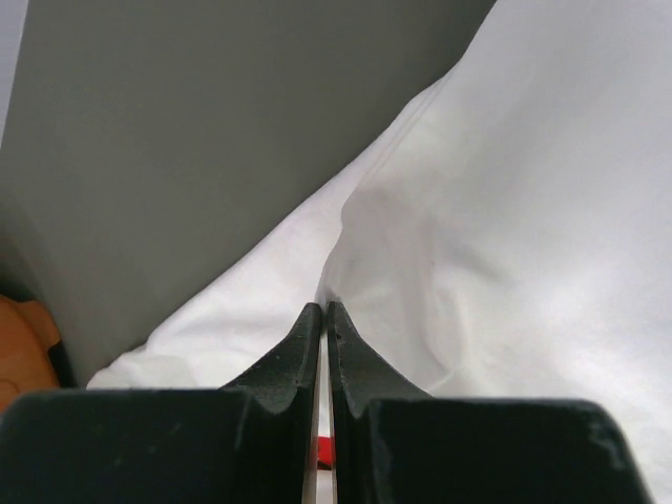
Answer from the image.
distance camera the spot at pixel (183, 212)
(in cm) Format: JSON
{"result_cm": 28.6}

Which one's further back, the spot at pixel (487, 140) or the spot at pixel (368, 313)? Format: JSON
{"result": "spot at pixel (368, 313)"}

please estimate depth for the spot at pixel (156, 154)
(in cm) Format: JSON
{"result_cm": 28.2}

Compared to the spot at pixel (581, 286), how much farther from the lens is the spot at pixel (0, 127)? (in cm) Format: JSON
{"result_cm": 26.0}

How far off is the spot at pixel (272, 161) from whoever took this picture? (in cm) Format: JSON
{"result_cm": 22.5}

How far would I have to move to get from the spot at pixel (272, 161) to the spot at pixel (183, 212) in a straight line? (in cm) Format: JSON
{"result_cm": 9.6}

How far does the spot at pixel (156, 154) sit from the spot at pixel (0, 127)? (in cm) Format: JSON
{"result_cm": 26.1}

Give me the direct distance from the spot at pixel (487, 140) to the spot at pixel (581, 286). (in cm) Format: JSON
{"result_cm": 6.6}

